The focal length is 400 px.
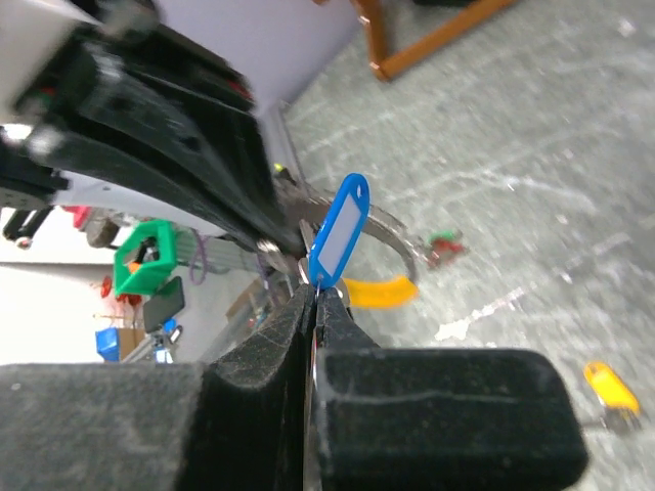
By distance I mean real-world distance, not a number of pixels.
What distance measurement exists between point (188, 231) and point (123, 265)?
0.609 ft

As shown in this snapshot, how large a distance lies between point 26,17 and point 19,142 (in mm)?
46

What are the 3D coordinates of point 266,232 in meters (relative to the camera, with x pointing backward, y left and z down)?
(-0.208, 0.035, -0.005)

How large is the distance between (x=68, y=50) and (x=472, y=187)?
0.425 metres

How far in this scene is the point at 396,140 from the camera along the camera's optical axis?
57.3 cm

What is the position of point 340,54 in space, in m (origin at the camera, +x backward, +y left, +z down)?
(-0.696, -0.009, -0.326)

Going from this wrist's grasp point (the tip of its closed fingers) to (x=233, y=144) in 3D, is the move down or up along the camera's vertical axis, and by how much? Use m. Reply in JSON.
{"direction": "up", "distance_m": 0.067}

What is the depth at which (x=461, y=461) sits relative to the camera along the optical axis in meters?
0.029

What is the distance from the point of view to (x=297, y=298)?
0.127 m

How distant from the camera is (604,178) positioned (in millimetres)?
389

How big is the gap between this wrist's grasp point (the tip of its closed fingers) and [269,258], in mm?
71

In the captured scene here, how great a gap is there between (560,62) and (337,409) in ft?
1.716

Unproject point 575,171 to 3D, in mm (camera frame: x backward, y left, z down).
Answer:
(-407, -246, -73)

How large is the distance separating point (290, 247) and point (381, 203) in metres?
0.367

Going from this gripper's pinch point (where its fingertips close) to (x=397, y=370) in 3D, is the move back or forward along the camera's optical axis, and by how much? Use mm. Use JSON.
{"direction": "back", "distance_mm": 116}

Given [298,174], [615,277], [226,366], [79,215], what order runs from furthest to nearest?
[79,215] → [298,174] → [615,277] → [226,366]

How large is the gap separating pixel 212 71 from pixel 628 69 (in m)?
0.413

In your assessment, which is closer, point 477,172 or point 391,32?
point 477,172

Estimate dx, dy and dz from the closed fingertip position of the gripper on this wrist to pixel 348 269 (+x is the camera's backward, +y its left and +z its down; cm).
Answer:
(-43.2, -2.2, 2.2)

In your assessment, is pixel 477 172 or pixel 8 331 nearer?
pixel 477 172

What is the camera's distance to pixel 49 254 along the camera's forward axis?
2554 mm

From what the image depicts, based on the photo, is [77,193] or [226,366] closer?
[226,366]

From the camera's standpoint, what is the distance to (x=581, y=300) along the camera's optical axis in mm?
380

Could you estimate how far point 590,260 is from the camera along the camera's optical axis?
0.383m

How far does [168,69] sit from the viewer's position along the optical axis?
6.80 inches

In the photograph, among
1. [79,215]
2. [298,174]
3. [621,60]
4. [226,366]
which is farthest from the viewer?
[79,215]

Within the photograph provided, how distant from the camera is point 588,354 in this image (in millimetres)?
367
